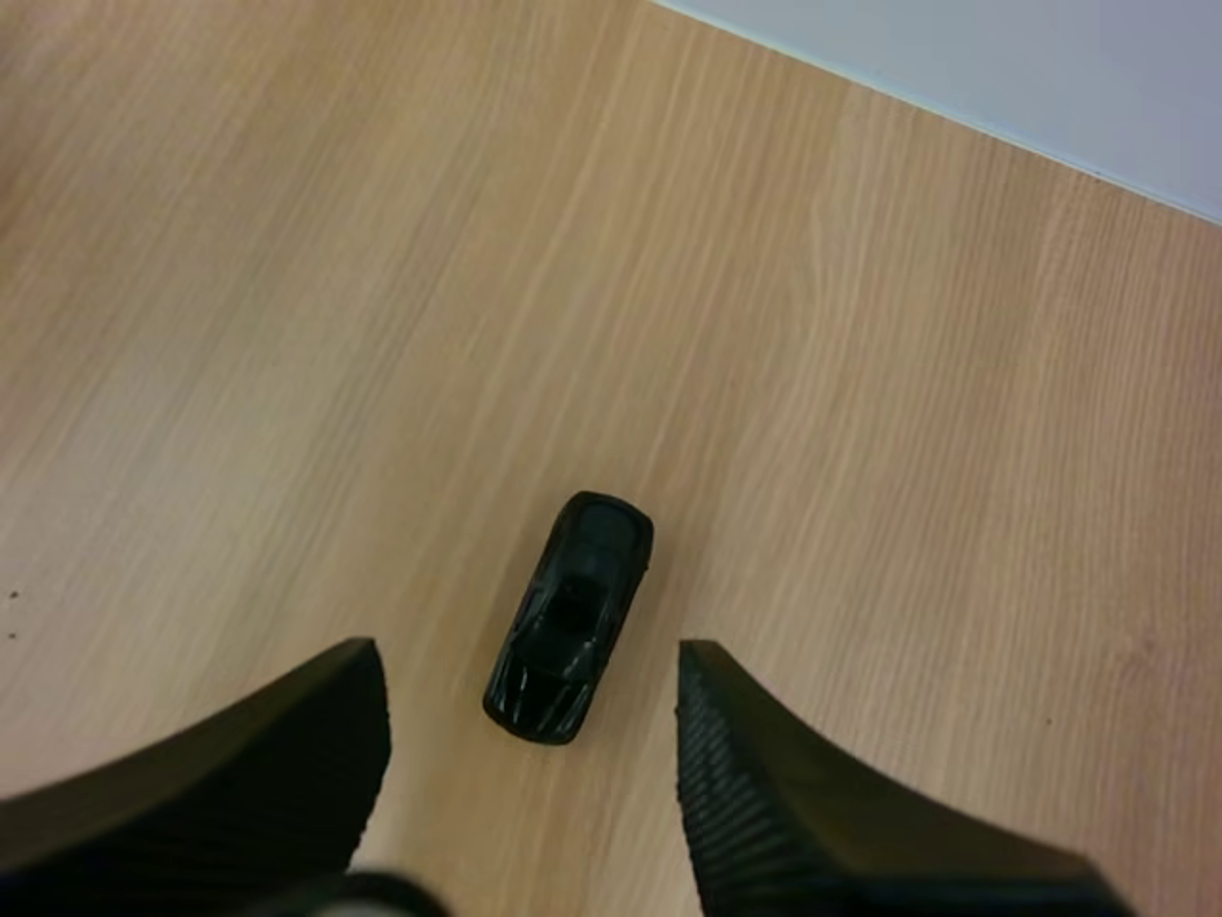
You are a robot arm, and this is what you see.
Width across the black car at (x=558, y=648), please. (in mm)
27

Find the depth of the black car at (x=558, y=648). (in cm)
19

